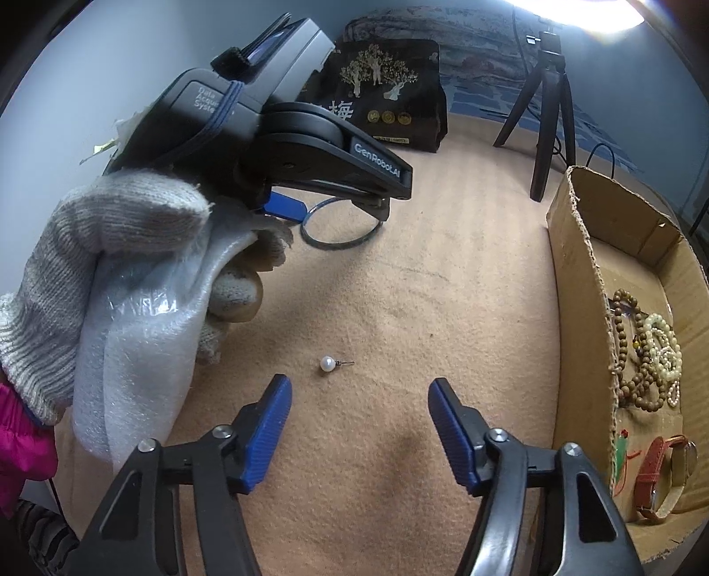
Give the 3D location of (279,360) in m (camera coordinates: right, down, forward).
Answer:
(-0.047, 0.032, 0.159)

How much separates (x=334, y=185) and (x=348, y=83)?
251mm

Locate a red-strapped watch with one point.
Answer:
[656,479]

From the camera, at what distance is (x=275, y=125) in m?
0.075

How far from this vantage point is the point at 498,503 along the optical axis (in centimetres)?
4.5

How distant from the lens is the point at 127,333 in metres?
0.061

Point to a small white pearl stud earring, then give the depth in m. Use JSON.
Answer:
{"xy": [327, 363], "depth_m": 0.148}

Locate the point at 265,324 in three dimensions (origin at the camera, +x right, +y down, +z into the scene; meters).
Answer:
(-0.061, 0.011, 0.174)

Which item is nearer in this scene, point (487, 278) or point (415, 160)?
point (487, 278)

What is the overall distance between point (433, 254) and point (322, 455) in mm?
153

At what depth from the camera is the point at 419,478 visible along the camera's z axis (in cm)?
11.5

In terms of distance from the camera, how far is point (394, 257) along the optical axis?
0.193 metres

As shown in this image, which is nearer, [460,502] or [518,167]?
[460,502]

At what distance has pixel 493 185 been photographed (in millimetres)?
239

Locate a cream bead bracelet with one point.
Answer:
[663, 350]

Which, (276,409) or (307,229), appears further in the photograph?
(307,229)

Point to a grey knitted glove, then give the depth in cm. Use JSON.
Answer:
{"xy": [133, 231], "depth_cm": 5.6}

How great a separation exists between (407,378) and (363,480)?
0.061m

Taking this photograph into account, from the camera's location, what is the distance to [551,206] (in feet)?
0.587

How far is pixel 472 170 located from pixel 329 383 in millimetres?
268

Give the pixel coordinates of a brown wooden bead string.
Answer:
(629, 355)

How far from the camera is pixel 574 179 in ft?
0.497
